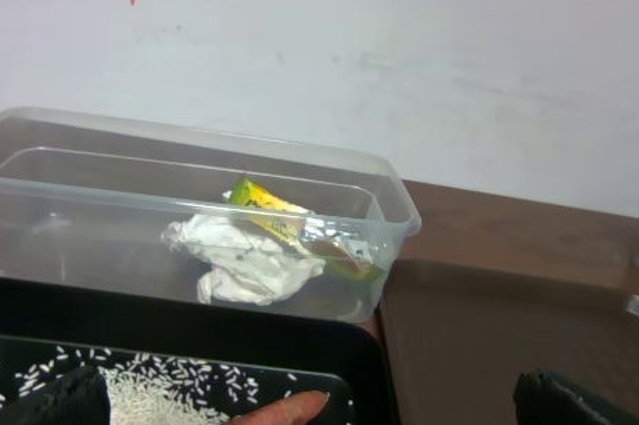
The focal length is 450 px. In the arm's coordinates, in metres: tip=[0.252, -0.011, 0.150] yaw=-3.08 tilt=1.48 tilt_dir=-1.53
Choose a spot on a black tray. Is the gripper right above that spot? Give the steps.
Black tray: pixel (11, 317)
Going straight down, the gripper lands: below the picture
Error right in the picture ≈ -0.165 m
Error up in the picture ≈ 0.148 m
Picture right, in the arm's axes = (cos(yaw), sin(yaw)) = (cos(-3.08), sin(-3.08)) = (-0.998, -0.062)
Picture up, in the arm's axes = (-sin(yaw), cos(yaw)) = (0.062, -0.998)
Move = error right × picture right + error up × picture up = -0.165 × (-0.998, -0.062) + 0.148 × (0.062, -0.998) = (0.174, -0.137) m
Goal = tip + move = (0.252, -0.011) + (0.174, -0.137) = (0.426, -0.148) m
Distance to move = √(0.174² + (-0.137)²) = 0.221 m
Lined up (within 0.02 m)? 0.221 ≥ 0.02, so no
